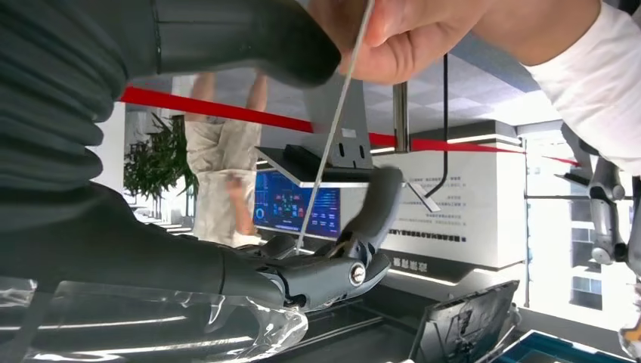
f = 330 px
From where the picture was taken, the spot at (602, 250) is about one hundred fifty-four centimetres away.
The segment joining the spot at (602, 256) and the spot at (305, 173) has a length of one hundred fifty-three centimetres.
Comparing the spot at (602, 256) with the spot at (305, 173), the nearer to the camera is the spot at (305, 173).
